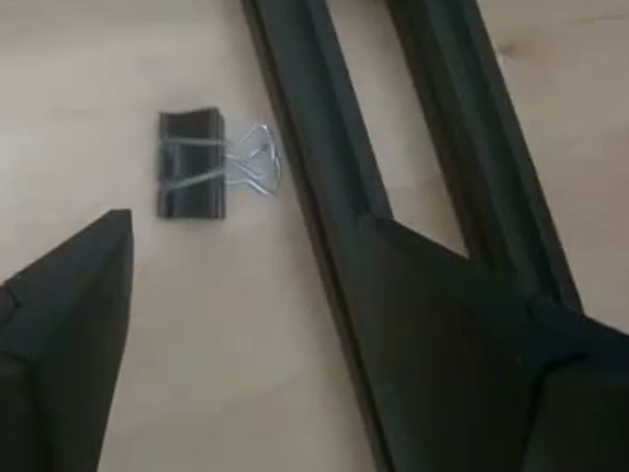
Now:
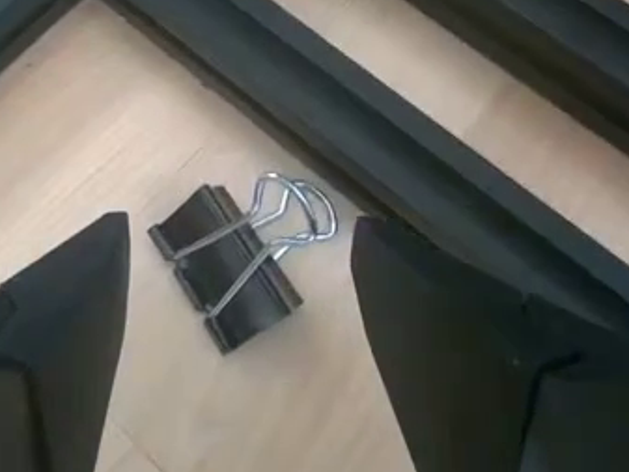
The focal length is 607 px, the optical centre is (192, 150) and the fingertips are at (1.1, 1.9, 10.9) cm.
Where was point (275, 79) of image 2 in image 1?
[302, 74]
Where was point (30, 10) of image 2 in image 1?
out of view
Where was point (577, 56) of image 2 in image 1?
[486, 189]
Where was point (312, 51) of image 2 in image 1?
[338, 82]
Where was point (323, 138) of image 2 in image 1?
[306, 136]
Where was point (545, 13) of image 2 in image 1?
[488, 155]
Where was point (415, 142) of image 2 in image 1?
[361, 182]
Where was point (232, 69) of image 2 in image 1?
[279, 54]
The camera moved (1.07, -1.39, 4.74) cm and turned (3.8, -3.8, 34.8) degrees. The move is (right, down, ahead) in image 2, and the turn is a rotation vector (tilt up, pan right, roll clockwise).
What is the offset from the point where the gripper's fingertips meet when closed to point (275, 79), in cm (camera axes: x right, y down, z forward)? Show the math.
Match in image 1: (302, 74)
Lens distortion: small
Without the rotation = (302, 74) rotated by (-3.8, 3.8, -34.8) degrees = (289, 51)
Disparity in y = 51 - 79 = -28 px
Pixels from centre = 51 - 150 = -99 px
Depth = (focal length * move down - pixels from centre * move ahead) / disparity = (607 * (-1.39) - (-99) * 4.74) / (-28) = (-843.73 - (-469.26)) / (-28) = -374.47 / (-28) = 13.4 cm
Right of the camera = (x - centre x) * depth / focal length = (275 - 192) * 13.4 / 607 = 1.8 cm
Down from the camera = (y - centre y) * depth / focal length = (79 - 150) * 13.4 / 607 = -1.6 cm
Offset = (right, down, depth) - fingertips = (1.8, -1.6, 13.4) - (1.1, 1.9, 10.9) = (0.7, -3.5, 2.5) cm
Would the fingertips close on that exact spot? no
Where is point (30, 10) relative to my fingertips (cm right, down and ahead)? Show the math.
Match in image 1: out of view, so can't triangulate
Estimated depth: about 14.8 cm
Right of the camera = (x - centre x) * depth / focal length = (30 - 192) * 14.8 / 607 = -3.9 cm
Down from the camera = (y - centre y) * depth / focal length = (10 - 150) * 14.8 / 607 = -3.4 cm
Offset = (right, down, depth) - fingertips = (-3.9, -3.4, 14.8) - (1.1, 1.9, 10.9) = (-5.0, -5.3, 3.9) cm
Would the fingertips close on that exact spot? no
